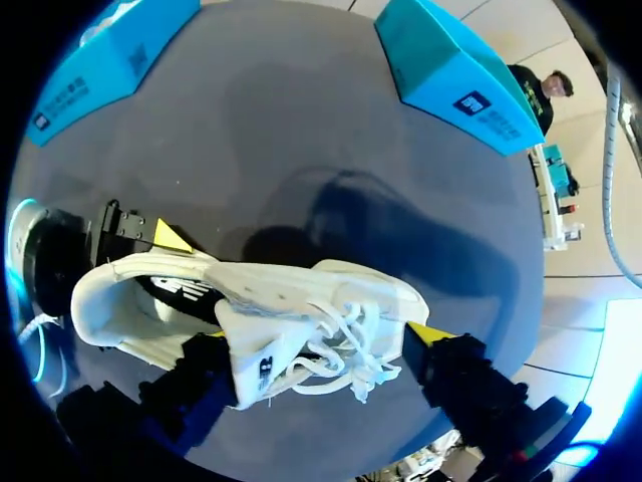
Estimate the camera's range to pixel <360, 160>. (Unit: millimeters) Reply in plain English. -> The depth is 230 millimetres.
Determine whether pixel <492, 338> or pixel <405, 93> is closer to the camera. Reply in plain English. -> I'd say pixel <405, 93>.
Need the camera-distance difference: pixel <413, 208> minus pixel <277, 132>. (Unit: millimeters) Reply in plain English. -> 53 millimetres behind.
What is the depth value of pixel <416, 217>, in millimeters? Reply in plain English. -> 253 millimetres.
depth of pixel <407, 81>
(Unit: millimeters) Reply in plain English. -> It's roughly 236 millimetres from the lens.
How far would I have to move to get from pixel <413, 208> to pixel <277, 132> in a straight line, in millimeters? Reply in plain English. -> That's roughly 187 millimetres.
